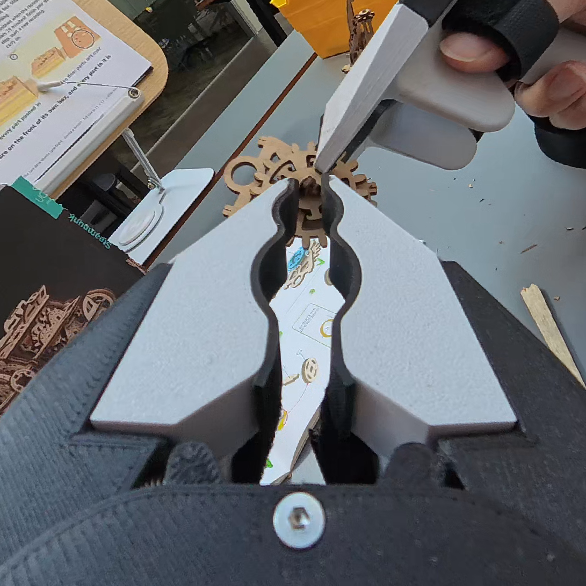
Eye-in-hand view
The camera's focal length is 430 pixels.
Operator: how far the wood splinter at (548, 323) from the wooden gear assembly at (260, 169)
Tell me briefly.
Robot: The distance is about 14.7 cm.
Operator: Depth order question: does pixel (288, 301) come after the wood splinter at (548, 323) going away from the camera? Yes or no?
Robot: yes
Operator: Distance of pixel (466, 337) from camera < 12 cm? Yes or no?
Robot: yes
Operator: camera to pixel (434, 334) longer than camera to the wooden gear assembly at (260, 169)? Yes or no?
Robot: no
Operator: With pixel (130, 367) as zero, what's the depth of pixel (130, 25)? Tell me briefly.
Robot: 38.9 cm behind.
